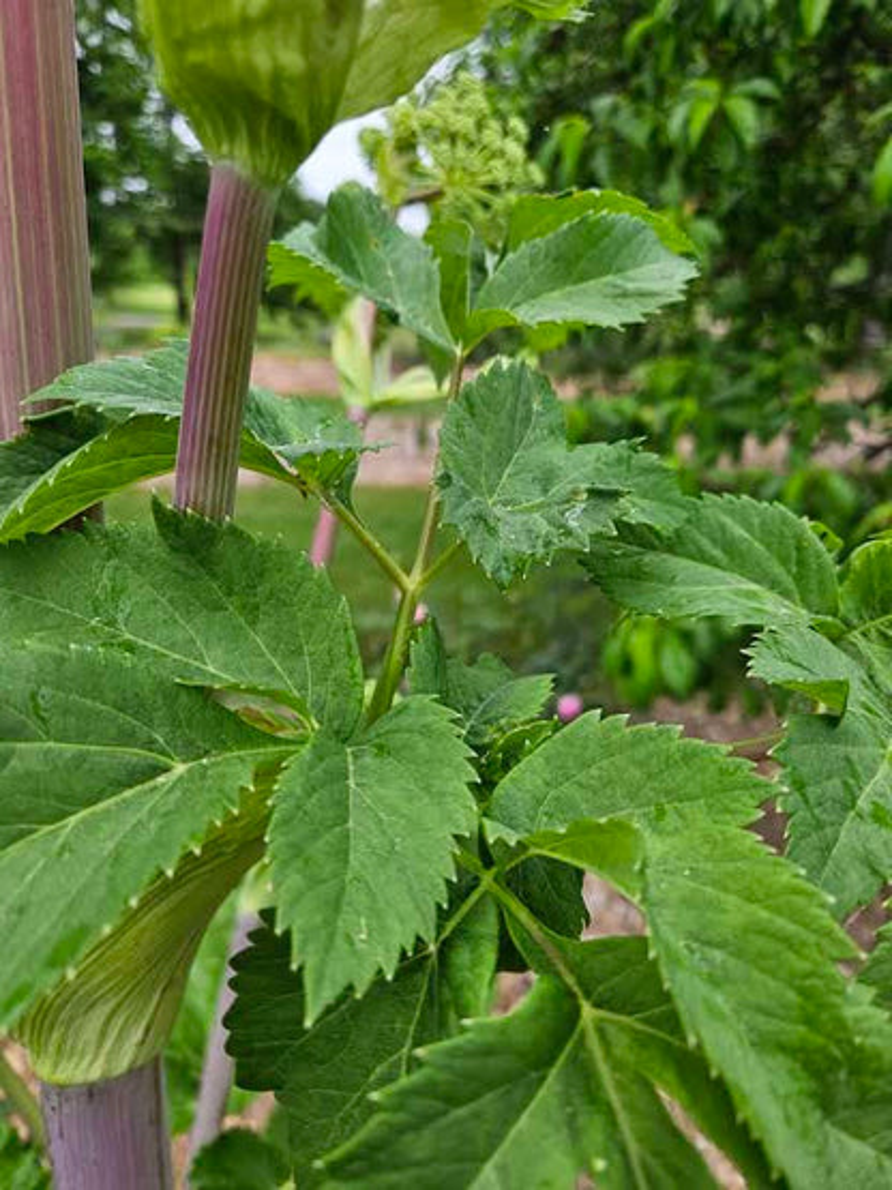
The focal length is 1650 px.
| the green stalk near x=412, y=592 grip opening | 0.2 in |
